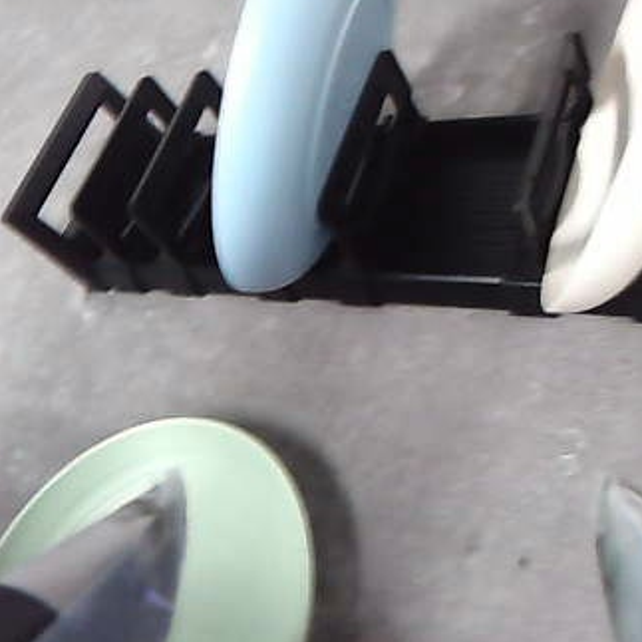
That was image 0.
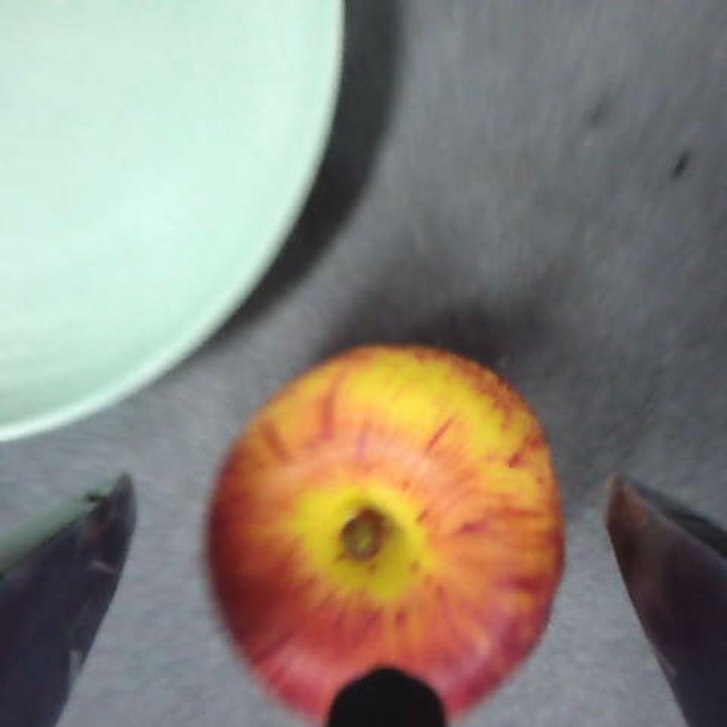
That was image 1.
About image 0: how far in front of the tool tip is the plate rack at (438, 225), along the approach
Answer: 35.4 cm
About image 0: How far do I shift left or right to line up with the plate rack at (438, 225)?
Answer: right by 2.5 cm
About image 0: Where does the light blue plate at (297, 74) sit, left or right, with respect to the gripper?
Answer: left
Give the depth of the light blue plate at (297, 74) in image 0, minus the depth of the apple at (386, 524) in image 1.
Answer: 22.6 cm
